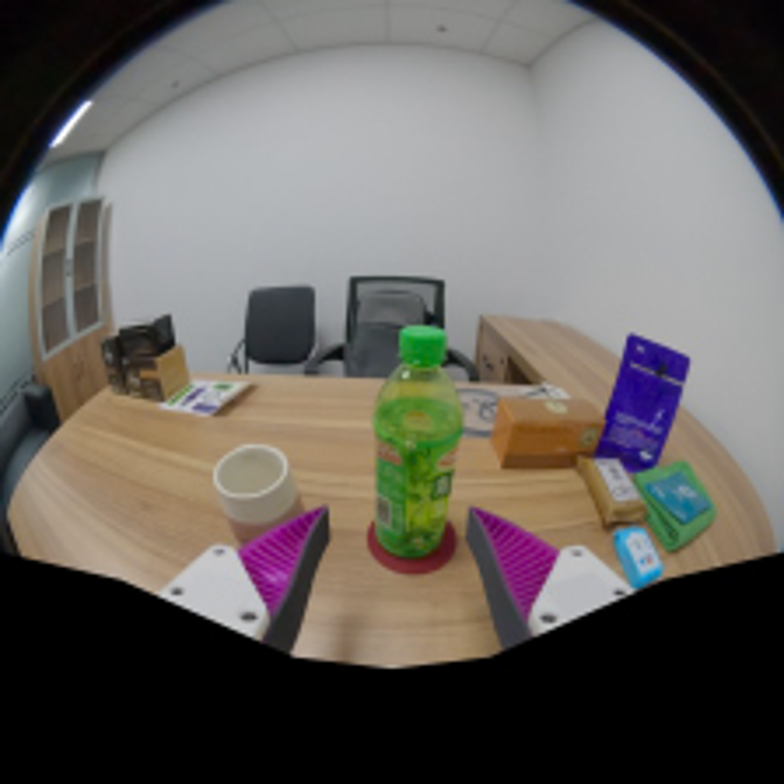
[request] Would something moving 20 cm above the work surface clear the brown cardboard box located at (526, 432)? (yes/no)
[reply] Yes.
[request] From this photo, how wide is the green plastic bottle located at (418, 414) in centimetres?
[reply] My estimate is 5.1 cm.
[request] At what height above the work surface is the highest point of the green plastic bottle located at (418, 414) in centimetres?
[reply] It reaches 20.3 cm.
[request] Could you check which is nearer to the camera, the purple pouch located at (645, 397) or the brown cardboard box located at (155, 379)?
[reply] It's the purple pouch.
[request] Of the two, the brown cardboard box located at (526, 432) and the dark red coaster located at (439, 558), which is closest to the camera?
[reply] The dark red coaster is closer.
